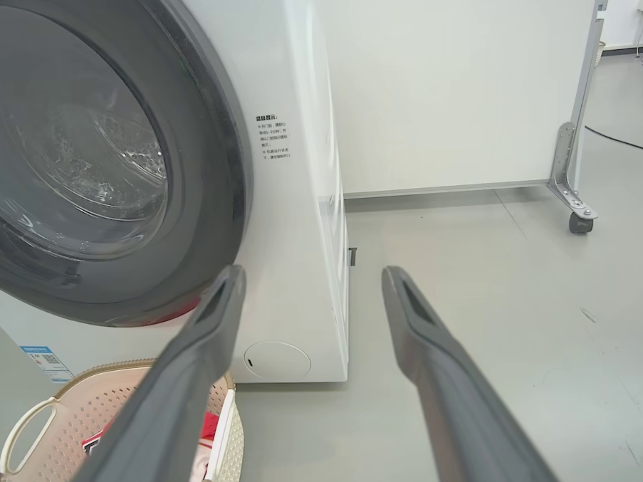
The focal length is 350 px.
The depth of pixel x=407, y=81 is 84 centimetres.
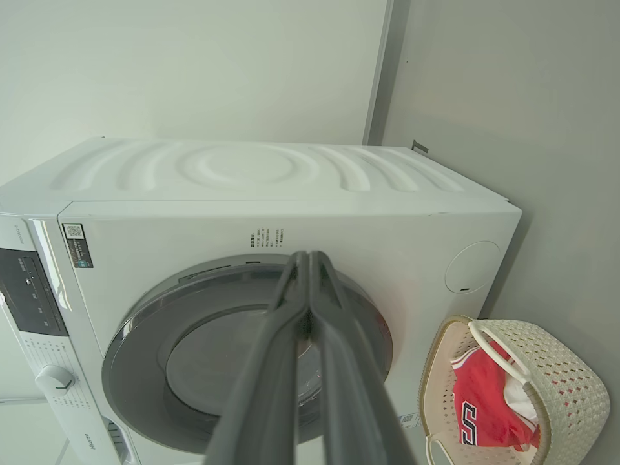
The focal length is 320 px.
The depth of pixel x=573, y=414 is 32 centimetres.
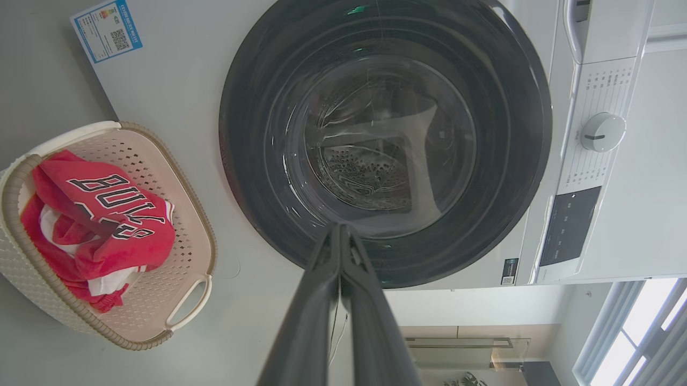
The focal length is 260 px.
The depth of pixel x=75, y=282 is 30 centimetres.
